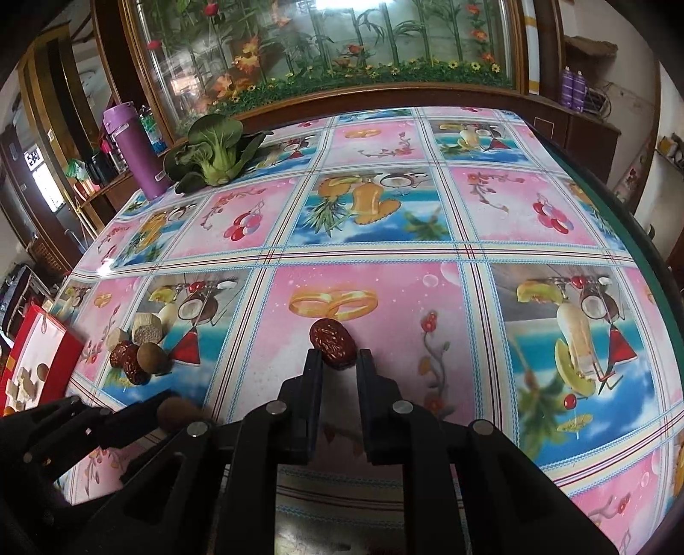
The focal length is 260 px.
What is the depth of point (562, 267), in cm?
13.6
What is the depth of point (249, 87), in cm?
90.3
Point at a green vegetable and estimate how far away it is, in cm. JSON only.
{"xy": [217, 151], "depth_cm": 29.0}
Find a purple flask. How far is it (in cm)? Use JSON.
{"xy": [134, 145], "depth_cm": 31.4}
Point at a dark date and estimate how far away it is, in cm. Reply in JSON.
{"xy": [328, 336], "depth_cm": 13.0}
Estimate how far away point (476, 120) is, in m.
0.300
